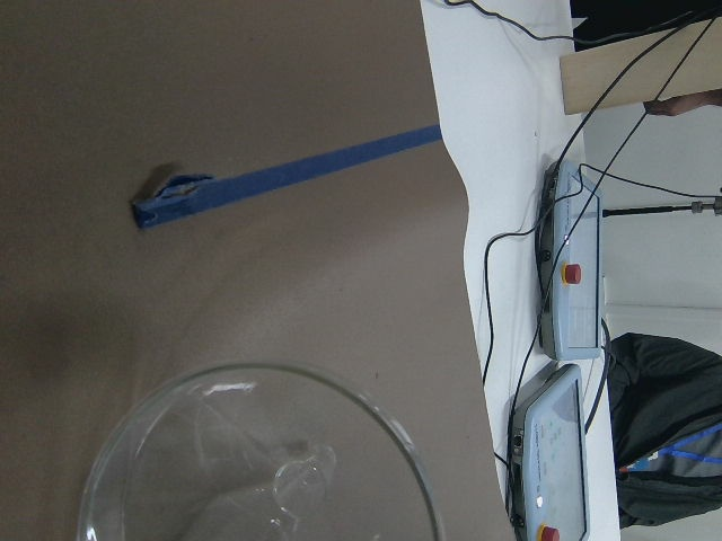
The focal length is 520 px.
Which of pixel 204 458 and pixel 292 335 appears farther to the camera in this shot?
pixel 292 335

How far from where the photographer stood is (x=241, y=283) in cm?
22.3

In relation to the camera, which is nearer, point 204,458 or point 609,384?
point 204,458

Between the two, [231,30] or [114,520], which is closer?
[114,520]

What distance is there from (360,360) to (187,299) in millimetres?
111

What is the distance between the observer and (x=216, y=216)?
213 mm

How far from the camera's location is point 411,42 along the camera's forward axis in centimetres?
32.1

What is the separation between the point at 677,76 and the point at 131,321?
817mm

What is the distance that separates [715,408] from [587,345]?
850 mm

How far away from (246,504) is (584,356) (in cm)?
73.1

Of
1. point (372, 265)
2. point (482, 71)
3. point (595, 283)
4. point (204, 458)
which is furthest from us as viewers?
point (595, 283)

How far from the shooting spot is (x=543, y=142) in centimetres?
77.1

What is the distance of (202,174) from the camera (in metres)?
0.208

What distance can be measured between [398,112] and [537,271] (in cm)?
50.7

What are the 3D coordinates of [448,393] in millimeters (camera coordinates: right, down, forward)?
(59, 82, 353)

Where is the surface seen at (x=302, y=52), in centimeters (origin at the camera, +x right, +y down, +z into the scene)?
(-2.8, -10.6, 25.2)

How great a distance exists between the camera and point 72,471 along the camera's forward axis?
17.0 cm

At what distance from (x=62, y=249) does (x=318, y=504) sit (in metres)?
0.157

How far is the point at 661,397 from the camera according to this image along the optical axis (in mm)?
1384

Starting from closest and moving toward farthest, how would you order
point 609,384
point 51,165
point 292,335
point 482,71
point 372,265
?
point 51,165 < point 292,335 < point 372,265 < point 482,71 < point 609,384

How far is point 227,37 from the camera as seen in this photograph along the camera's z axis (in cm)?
21.7

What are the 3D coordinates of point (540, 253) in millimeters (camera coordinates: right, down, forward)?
(258, -28, 752)

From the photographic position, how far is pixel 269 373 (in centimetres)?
23.3
